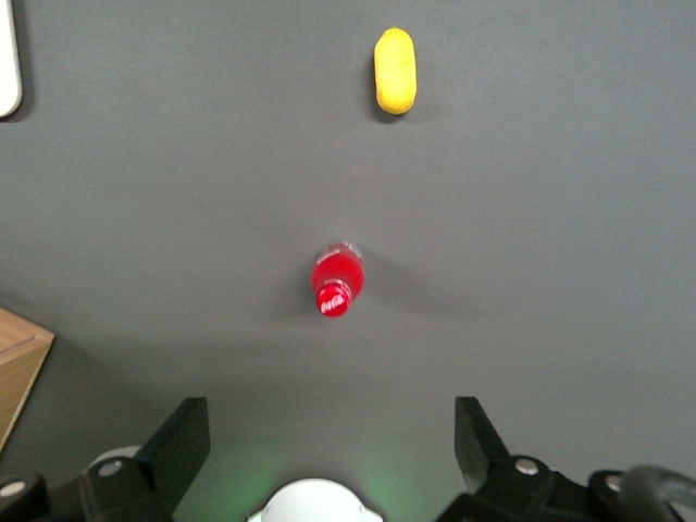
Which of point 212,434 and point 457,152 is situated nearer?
point 457,152

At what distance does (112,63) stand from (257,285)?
1.000 ft

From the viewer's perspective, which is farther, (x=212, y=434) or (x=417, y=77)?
(x=212, y=434)

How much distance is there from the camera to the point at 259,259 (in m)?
0.52

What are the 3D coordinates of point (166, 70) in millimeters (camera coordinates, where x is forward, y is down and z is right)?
(478, -220, -214)

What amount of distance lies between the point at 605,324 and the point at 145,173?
2.017 ft

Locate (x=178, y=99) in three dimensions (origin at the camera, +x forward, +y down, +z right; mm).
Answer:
(484, -189, -203)

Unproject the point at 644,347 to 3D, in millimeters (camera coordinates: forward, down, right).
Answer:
(558, 116, 391)

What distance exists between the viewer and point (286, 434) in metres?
0.57

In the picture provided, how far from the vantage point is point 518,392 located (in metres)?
0.56

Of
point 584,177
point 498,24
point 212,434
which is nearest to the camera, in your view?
point 498,24

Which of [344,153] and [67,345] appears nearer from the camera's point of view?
[344,153]

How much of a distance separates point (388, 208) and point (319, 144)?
113 mm

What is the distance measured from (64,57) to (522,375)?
684mm

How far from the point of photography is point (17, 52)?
47.2 cm

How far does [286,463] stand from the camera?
57.8 centimetres

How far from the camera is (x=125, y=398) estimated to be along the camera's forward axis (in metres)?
0.55

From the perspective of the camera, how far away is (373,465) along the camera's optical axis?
1.908 ft

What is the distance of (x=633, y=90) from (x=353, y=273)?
409 millimetres

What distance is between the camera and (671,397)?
57.3 cm

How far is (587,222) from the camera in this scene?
20.61 inches

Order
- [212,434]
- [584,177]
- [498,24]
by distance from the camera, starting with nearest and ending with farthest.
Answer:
[498,24], [584,177], [212,434]

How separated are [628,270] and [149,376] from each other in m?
0.64
